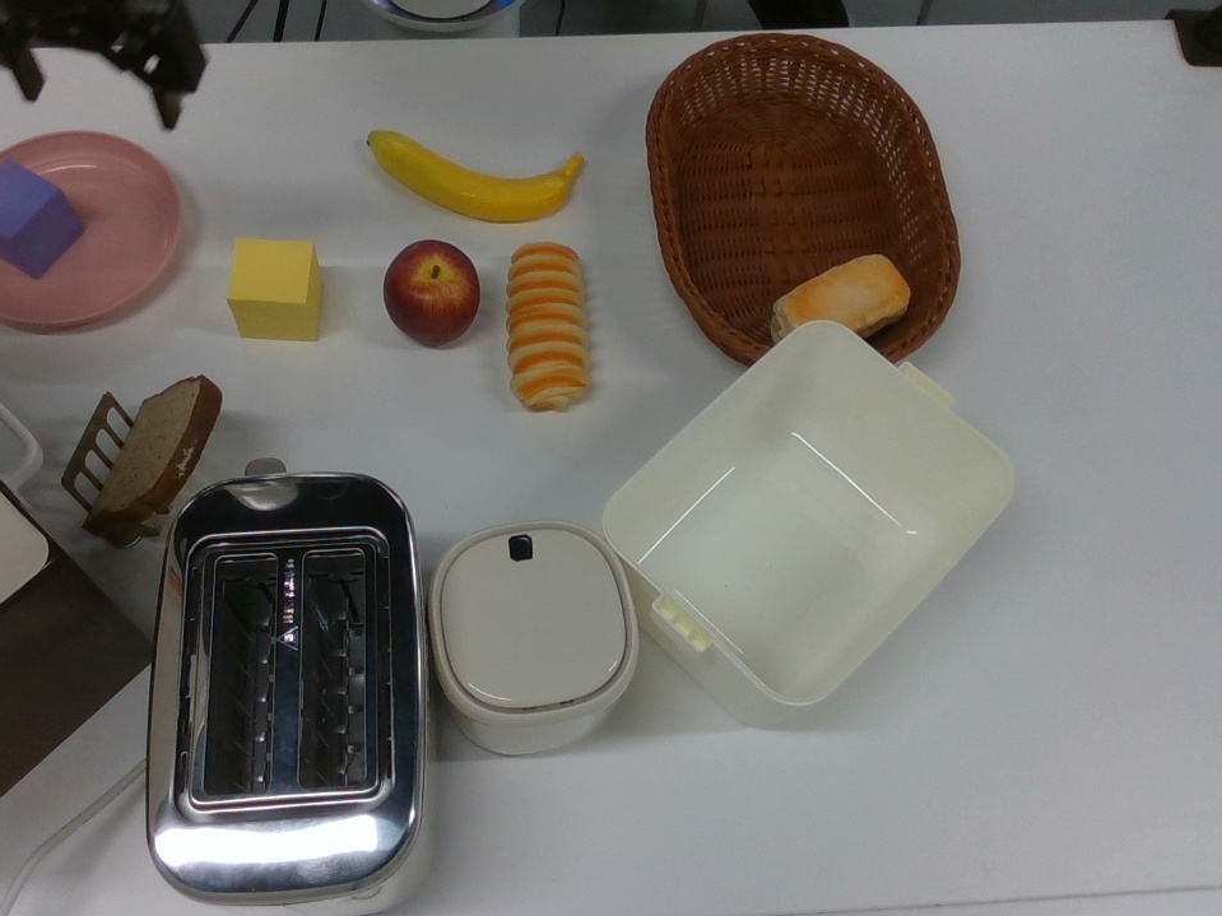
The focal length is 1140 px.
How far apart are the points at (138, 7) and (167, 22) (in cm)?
2.0
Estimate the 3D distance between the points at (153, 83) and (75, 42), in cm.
4.9
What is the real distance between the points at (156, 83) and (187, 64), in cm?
2.3
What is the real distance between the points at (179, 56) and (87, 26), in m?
0.053
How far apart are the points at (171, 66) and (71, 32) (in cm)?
5.6
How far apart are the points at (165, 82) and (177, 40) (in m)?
0.039
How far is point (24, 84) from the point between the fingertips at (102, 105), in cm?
4.7
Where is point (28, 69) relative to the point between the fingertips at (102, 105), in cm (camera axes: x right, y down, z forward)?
-4.0, -1.7, -1.8
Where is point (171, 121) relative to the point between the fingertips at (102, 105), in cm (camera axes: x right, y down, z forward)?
4.8, 1.4, -0.9
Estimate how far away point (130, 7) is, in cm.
65.0
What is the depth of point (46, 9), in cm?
61.9
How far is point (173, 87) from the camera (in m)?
0.693
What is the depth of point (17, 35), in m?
0.670
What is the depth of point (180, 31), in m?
0.670
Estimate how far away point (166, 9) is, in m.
0.649
